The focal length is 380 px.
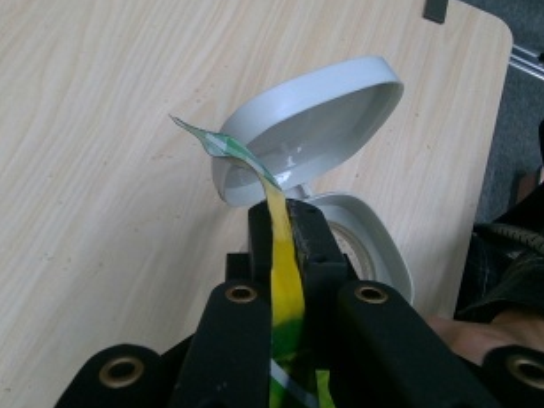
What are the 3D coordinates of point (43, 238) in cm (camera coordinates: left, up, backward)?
(16.0, -2.4, -25.7)

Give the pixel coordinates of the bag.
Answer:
(280, 261)

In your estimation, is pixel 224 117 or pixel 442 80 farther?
pixel 442 80

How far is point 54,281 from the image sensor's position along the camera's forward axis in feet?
0.823

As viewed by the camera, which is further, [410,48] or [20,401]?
[410,48]

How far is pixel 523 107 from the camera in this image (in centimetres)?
122.8

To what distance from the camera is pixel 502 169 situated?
45.16 inches

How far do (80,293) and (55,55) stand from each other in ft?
0.627

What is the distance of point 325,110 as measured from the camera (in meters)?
0.150

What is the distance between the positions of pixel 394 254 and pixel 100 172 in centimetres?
21.1

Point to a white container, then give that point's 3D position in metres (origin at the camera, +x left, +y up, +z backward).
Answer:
(364, 249), at (-0.049, -0.024, -0.210)

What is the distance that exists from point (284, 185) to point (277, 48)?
19.6 cm

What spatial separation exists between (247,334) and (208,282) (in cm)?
21.6

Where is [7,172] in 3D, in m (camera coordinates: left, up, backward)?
(0.192, 0.023, -0.265)

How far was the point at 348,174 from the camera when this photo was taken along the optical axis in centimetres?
31.7

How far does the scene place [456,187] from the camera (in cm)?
33.3

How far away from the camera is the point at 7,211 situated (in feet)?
0.844

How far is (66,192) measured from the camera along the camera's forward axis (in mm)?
269

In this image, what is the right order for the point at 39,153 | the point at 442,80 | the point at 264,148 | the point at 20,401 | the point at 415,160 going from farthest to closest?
the point at 442,80, the point at 415,160, the point at 39,153, the point at 20,401, the point at 264,148
